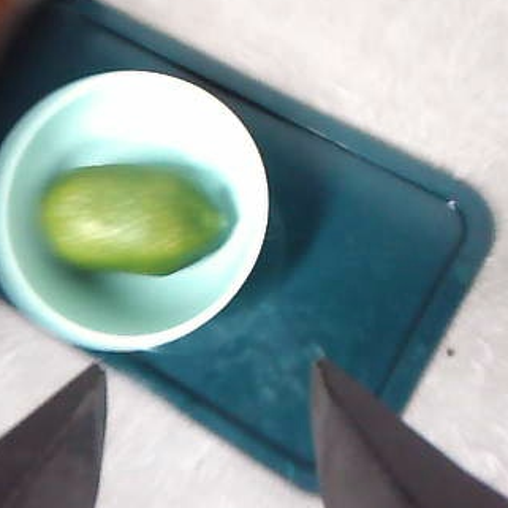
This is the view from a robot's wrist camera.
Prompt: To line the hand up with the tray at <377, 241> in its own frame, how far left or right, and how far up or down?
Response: Shift 8.2 cm right and 6.4 cm down.

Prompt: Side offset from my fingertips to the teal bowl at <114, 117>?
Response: Approximately 4.3 cm left.

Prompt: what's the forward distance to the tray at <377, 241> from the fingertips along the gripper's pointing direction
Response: Something like 21.0 cm.

